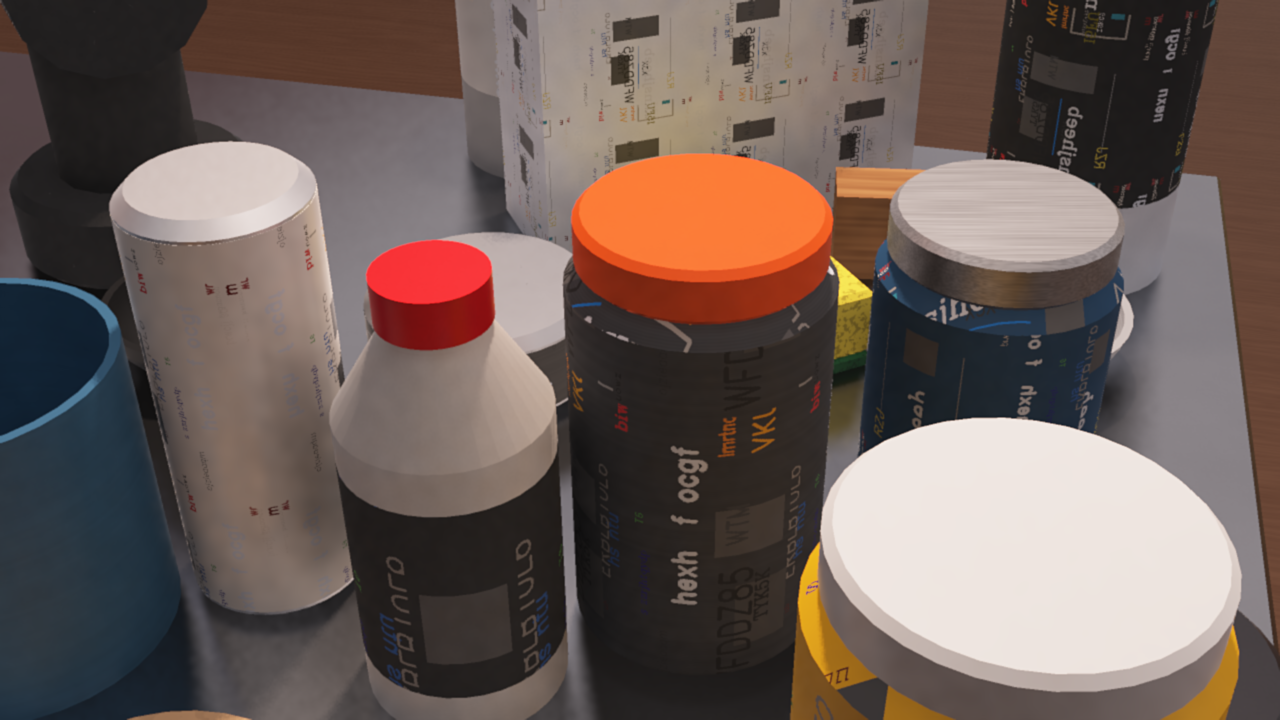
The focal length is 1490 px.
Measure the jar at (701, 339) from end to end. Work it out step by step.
Physical size ≈ 14.3 cm
Edges: (701, 154), (701, 674)
Size in the image = 674 - 154 = 520 px
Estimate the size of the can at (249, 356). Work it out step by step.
Physical size ≈ 13.8 cm
Edges: (200, 144), (307, 607)
Size in the image = √((307 - 200)² + (607 - 144)²) = 475 px
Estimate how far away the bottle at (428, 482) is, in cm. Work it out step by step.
Physical size ≈ 5.5 cm
Edges: (339, 487), (559, 475)
Size in the image = √((559 - 339)² + (487 - 475)²) = 220 px
Depth = focal length × physical size / size in the image = 1490 × 5.5 / 220 = 37.2 cm
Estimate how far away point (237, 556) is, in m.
0.429
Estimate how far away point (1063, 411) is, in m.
0.416
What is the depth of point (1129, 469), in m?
0.285
